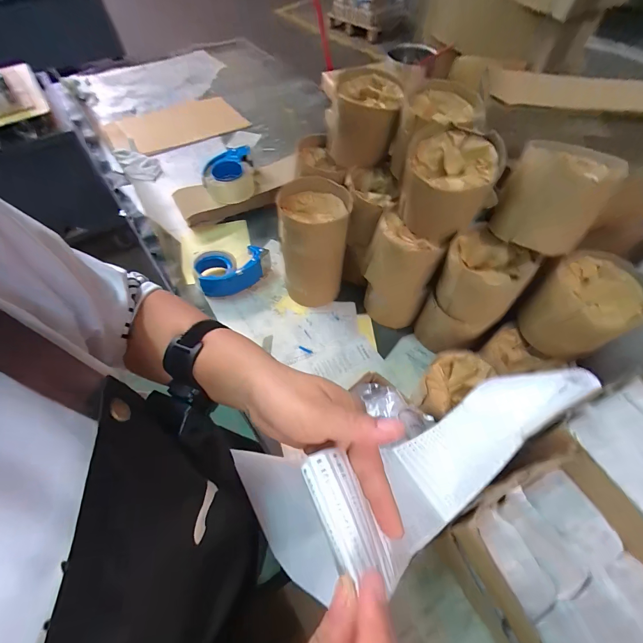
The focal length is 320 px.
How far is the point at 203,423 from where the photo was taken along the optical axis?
0.920 feet

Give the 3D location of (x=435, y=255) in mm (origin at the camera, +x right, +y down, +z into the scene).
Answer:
(175, -101, 488)

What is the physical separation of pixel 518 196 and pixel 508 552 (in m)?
0.431

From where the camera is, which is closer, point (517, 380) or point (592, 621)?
point (592, 621)

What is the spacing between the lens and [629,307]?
1.336 feet

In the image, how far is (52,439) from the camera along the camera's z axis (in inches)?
5.98

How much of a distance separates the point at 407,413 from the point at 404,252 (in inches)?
9.52

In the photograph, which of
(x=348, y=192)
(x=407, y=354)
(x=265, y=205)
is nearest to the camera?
(x=348, y=192)

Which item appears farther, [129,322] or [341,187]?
[341,187]

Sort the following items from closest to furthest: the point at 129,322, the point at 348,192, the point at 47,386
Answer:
the point at 47,386, the point at 129,322, the point at 348,192

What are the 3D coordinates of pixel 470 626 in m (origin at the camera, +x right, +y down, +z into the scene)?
(0.185, 0.377, 0.395)

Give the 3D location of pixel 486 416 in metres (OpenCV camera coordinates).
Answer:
(0.210, 0.121, 0.406)

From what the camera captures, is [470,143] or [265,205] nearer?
[470,143]

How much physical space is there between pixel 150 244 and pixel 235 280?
0.900 ft

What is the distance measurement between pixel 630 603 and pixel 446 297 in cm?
37.6

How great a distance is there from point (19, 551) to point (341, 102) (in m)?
0.604

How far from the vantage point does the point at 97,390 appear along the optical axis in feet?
0.588

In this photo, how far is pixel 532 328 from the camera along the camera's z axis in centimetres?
47.6

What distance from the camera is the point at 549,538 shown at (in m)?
0.342

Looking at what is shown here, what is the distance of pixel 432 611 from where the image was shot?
403mm

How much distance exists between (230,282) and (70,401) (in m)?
0.490

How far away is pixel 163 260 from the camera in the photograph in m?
0.732

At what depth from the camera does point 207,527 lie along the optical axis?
24.0 centimetres
